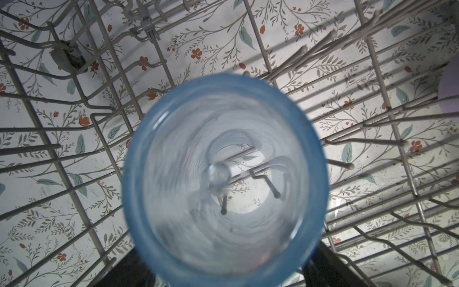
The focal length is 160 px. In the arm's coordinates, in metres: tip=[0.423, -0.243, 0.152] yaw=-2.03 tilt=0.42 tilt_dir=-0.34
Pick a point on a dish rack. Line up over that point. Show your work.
Dish rack: at (394, 209)
Where the gripper would land: (233, 177)
Error right in the picture ≈ 0.226 m
Error up in the picture ≈ -0.043 m
Picture right, in the arm's axes = (cos(yaw), sin(yaw)) = (cos(-2.03), sin(-2.03)) = (-0.443, -0.896)
Picture up, in the arm's axes = (-sin(yaw), cos(yaw)) = (0.896, -0.443)
Move = error right · picture right + error up · picture up = 0.226 · (-0.443, -0.896) + (-0.043) · (0.896, -0.443) = (-0.139, -0.183) m
New position = tip + move = (0.423, -0.243) + (-0.139, -0.183) = (0.284, -0.426) m
Length of the move = √((-0.139)² + (-0.183)²) = 0.230 m
Lined up before moving (within 0.02 m)? 0.230 ≥ 0.02, so no
